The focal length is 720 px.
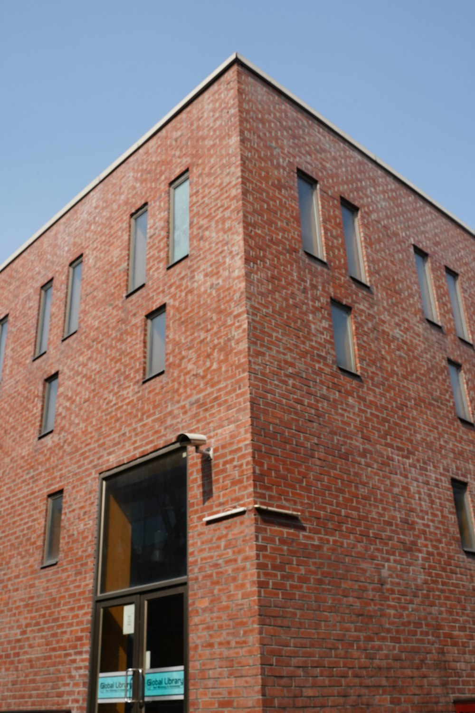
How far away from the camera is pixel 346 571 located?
974 centimetres

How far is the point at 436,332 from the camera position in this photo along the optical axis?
1428cm

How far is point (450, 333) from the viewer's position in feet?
48.3

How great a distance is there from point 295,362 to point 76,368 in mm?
5005

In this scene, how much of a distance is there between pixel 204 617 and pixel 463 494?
19.7ft

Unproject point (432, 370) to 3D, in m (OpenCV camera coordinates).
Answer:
(3.70, 0.27, 13.59)

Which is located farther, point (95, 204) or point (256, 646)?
point (95, 204)

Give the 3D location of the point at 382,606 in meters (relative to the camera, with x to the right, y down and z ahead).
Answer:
(2.01, 3.48, 9.98)

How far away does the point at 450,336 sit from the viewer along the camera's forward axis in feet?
48.1

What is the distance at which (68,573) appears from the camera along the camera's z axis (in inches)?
469

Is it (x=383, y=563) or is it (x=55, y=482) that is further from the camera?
(x=55, y=482)

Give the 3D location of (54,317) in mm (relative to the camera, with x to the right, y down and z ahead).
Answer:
(-3860, -826, 15109)

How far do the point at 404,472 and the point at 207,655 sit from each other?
15.0ft

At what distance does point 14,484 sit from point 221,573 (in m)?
6.77

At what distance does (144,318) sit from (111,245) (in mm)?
2519

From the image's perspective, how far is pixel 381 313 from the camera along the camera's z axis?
511 inches

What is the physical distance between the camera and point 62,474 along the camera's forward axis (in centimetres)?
1295

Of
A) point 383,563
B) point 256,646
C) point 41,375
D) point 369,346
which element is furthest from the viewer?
point 41,375

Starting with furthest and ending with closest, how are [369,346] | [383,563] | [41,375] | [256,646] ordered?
[41,375]
[369,346]
[383,563]
[256,646]

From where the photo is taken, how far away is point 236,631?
28.0 feet

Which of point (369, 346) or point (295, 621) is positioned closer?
point (295, 621)

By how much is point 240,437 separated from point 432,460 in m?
4.50

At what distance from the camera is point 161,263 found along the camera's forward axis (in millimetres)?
12492
